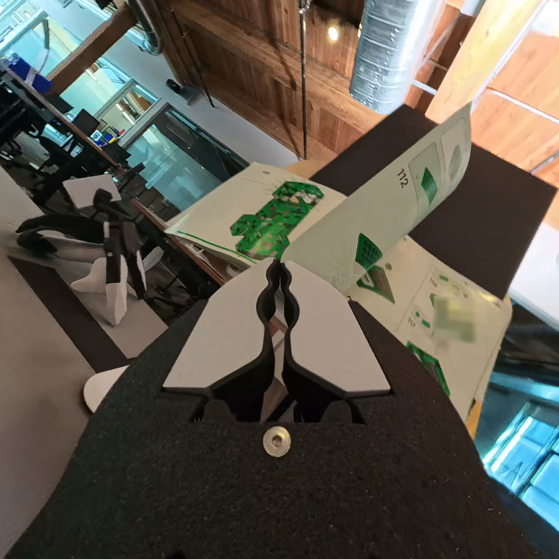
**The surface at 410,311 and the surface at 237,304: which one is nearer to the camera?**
The surface at 237,304

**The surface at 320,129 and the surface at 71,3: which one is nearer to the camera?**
The surface at 320,129

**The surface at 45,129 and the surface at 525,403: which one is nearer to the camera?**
The surface at 45,129

